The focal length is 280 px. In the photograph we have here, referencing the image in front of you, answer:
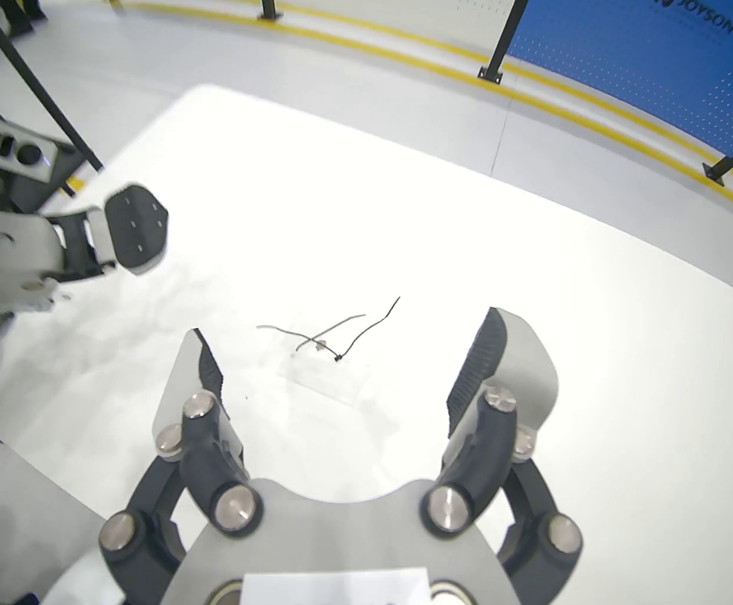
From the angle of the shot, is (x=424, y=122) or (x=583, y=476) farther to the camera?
(x=424, y=122)

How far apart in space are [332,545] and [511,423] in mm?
50

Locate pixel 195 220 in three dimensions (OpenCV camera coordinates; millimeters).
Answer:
(-228, -111, 361)

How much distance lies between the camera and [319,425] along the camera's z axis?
11.46 inches

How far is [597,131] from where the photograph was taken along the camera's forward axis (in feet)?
5.200

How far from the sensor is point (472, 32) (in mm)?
1505

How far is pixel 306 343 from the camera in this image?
12.62 inches

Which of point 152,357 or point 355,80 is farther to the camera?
point 355,80

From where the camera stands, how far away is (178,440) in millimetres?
73

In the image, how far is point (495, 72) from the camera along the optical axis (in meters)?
1.602

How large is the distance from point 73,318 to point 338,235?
32.8cm

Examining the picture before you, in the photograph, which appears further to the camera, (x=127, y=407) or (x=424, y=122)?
(x=424, y=122)

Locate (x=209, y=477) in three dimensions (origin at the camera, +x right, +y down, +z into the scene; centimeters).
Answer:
(-3.5, 4.0, 6.3)

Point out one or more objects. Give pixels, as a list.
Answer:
- zip tie [338,358]

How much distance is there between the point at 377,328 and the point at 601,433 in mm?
275

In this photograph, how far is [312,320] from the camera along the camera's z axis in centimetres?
33.0

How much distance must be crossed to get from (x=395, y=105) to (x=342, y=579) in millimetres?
1796

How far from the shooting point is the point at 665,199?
4.713ft
